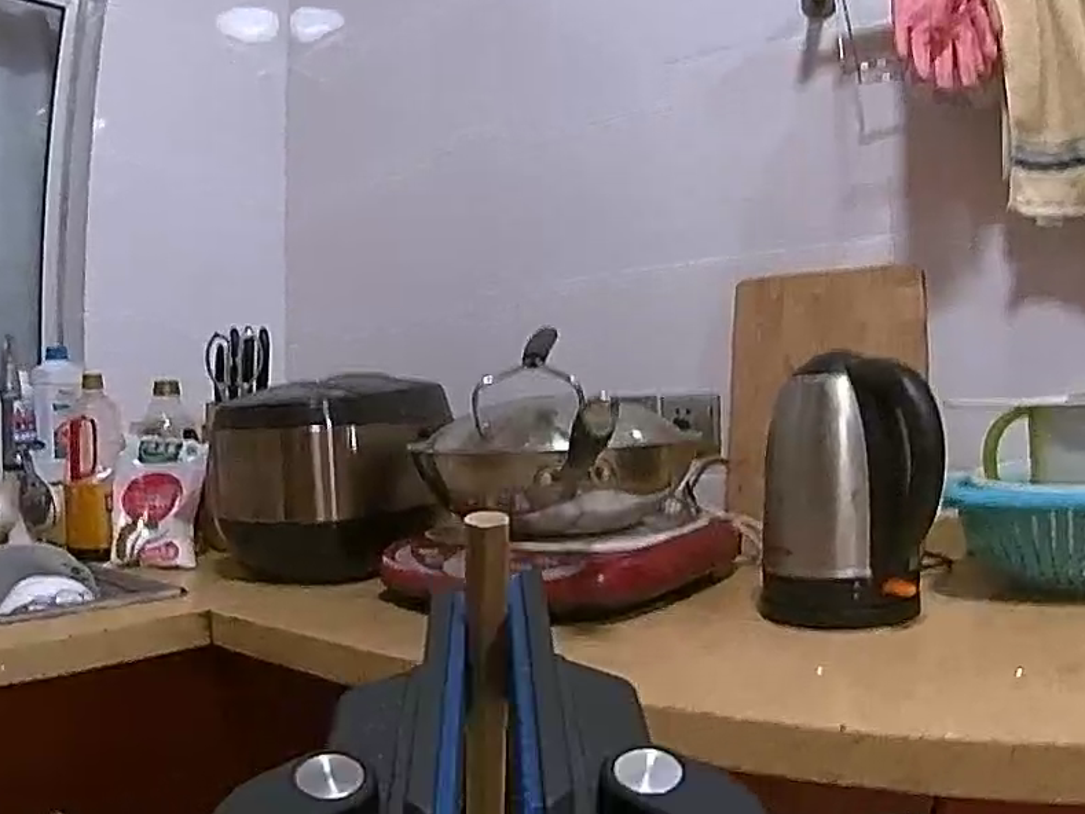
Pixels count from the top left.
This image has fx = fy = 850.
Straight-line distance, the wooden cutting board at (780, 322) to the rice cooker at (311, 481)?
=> 60.9 cm
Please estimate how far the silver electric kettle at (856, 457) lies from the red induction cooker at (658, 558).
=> 22.3 cm
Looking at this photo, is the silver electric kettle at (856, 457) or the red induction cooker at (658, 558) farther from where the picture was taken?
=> the red induction cooker
